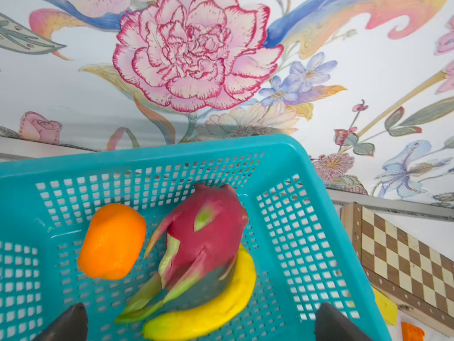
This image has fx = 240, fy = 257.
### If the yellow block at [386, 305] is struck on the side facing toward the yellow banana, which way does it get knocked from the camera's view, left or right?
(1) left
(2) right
2

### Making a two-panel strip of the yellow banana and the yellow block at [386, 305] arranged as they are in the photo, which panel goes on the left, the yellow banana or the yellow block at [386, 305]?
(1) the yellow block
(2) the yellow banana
2

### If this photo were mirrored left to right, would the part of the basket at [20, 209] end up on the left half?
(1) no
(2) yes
1

